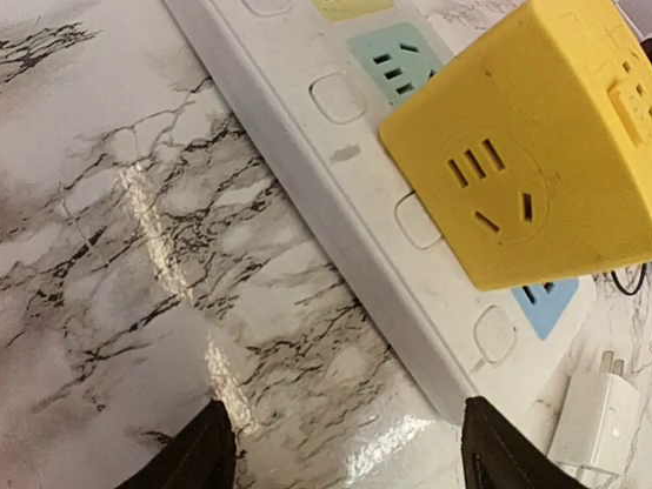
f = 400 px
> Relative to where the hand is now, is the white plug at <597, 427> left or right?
Horizontally, the white plug at <597, 427> is offset from the gripper to the right.
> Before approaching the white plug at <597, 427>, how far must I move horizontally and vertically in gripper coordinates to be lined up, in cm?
The in-plane displacement from the gripper axis to the white plug at <597, 427> amounts to 10.6 cm right and 4.8 cm down.
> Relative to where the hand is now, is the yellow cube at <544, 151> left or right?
Horizontally, the yellow cube at <544, 151> is offset from the gripper to the right.
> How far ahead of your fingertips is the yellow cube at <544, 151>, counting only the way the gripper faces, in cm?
The approach-axis offset between the TCP and the yellow cube at <544, 151> is 0.8 cm.
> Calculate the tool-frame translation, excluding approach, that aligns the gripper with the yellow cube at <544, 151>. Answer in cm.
The sideways and vertical offset from the gripper's axis to the yellow cube at <544, 151> is 3.9 cm right and 6.9 cm up.
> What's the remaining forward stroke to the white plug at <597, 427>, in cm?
To be level with the white plug at <597, 427>, the gripper must still advance 1.7 cm.
